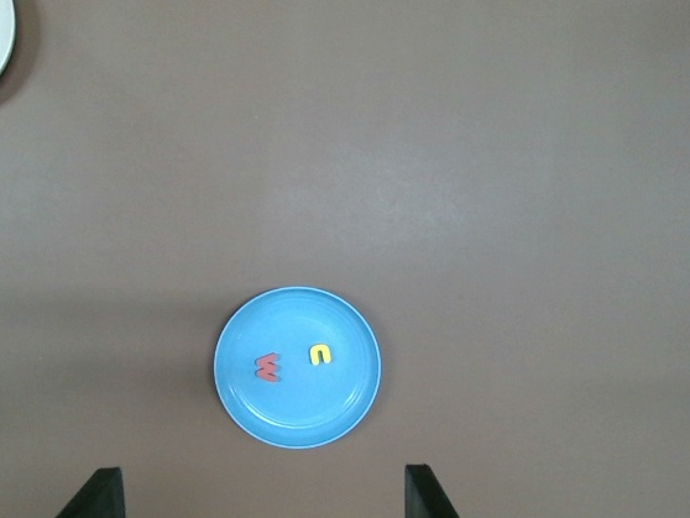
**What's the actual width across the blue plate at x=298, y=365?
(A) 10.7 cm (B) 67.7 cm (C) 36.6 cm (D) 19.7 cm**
D

